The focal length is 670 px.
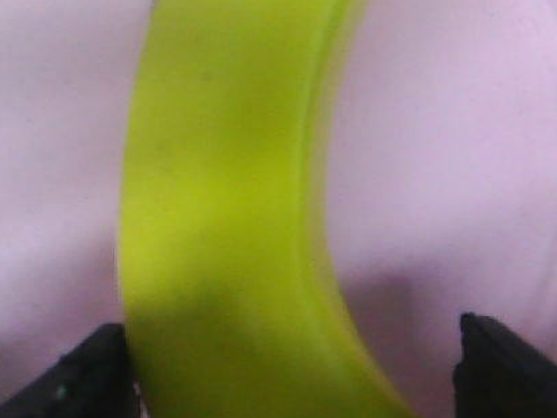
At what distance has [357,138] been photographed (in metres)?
0.152

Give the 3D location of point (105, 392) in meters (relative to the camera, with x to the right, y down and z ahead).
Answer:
(-0.025, 0.026, 0.097)

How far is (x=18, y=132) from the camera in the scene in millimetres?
138

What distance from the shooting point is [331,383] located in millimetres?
103

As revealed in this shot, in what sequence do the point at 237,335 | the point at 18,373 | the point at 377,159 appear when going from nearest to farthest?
the point at 237,335, the point at 18,373, the point at 377,159

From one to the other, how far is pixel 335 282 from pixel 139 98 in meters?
0.062

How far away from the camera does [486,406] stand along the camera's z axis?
0.101 m

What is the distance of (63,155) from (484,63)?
98 mm

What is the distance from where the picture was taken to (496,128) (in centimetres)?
15.9

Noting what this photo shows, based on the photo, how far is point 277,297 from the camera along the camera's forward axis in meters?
0.102

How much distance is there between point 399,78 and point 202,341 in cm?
8.4

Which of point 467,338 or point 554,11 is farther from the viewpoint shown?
point 554,11

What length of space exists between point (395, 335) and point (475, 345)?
1.75 inches

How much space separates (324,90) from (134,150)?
0.196 feet

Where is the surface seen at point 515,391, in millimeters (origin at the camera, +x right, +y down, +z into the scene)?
(32, 25, 90)

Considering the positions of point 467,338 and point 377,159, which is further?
point 377,159

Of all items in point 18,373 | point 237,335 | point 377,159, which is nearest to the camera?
point 237,335

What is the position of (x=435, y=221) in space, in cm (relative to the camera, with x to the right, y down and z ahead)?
(3.6, 0.3, 15.3)

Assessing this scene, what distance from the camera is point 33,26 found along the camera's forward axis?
0.461 ft

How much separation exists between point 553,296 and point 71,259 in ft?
0.354

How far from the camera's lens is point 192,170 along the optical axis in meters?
0.102

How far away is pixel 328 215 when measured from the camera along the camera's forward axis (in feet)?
0.488

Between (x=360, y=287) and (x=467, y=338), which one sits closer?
(x=467, y=338)
